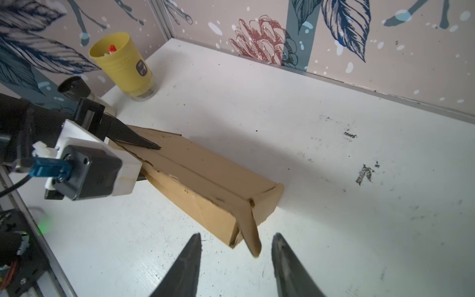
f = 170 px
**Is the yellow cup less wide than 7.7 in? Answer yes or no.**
Yes

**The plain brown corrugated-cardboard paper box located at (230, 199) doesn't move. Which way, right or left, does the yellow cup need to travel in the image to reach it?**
Right

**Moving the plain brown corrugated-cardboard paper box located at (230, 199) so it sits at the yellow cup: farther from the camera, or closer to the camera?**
Farther

